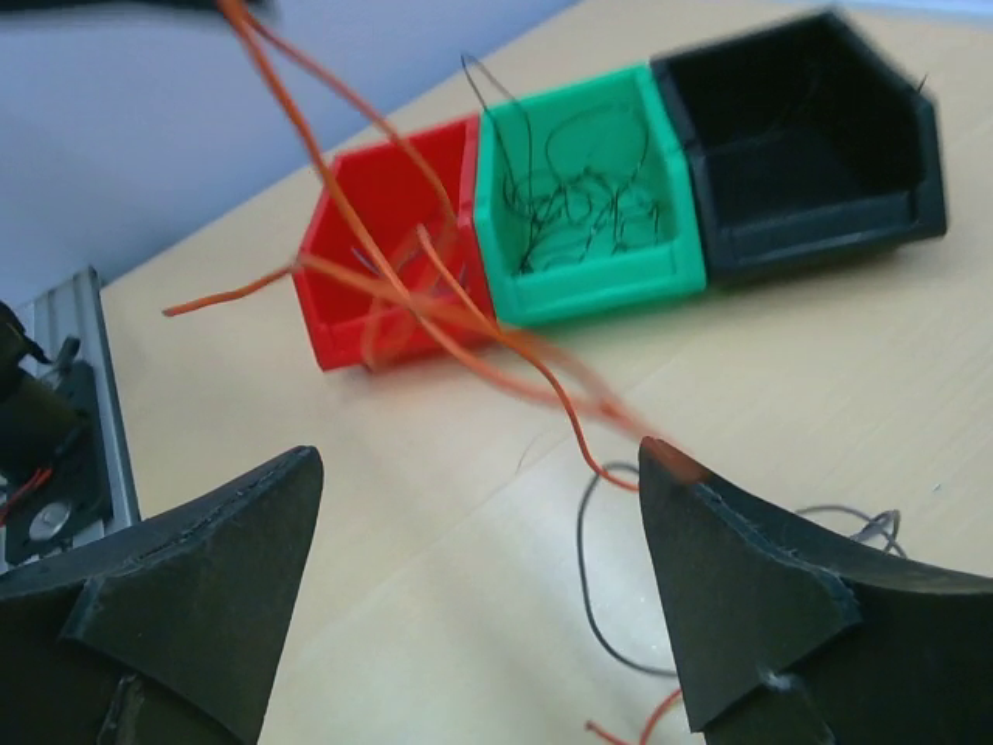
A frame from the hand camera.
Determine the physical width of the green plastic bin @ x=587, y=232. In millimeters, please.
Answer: About 117 mm.
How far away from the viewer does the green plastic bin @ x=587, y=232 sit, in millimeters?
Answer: About 429 mm.
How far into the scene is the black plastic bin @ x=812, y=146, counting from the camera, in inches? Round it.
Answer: About 17 in.
